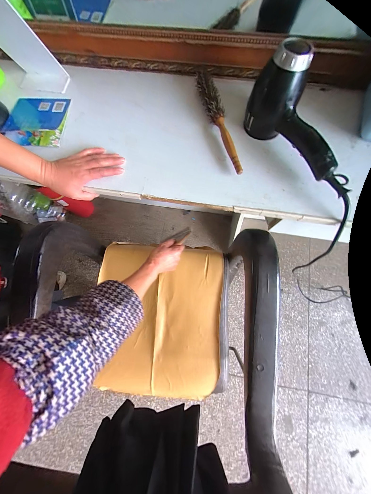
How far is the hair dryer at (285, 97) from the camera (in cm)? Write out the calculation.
Endpoints: (288, 37), (318, 180)
Physical size ~ 27.1 cm
Size in the image = sqrt((318 - 288)**2 + (180 - 37)**2) = 146 px
Focal length ~ 180 px
Depth = focal length * physical size / size in the image = 180 * 27.1 / 146 = 33.4 cm
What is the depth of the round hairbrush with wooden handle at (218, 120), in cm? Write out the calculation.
Endpoints: (200, 71), (241, 174)
Physical size ~ 23.0 cm
Size in the image = sqrt((241 - 200)**2 + (174 - 71)**2) = 111 px
Depth = focal length * physical size / size in the image = 180 * 23.0 / 111 = 37.3 cm
